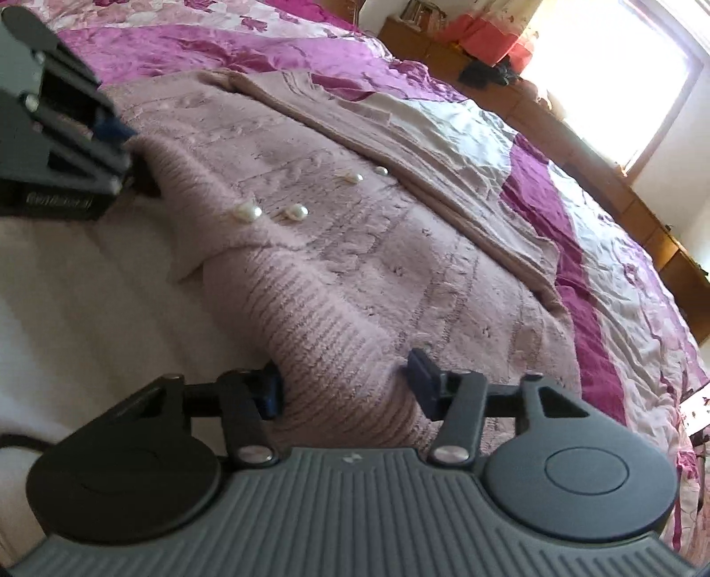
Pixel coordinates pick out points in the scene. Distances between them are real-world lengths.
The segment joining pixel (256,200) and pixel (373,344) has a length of 4.8 in.
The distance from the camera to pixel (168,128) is 8.1 in.
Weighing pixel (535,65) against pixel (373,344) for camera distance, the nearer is pixel (373,344).
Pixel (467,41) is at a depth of 75.1 in.
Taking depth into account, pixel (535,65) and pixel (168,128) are 112.7 in apart.
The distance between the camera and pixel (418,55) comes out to 81.2 in.
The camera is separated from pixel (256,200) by 7.7 in.
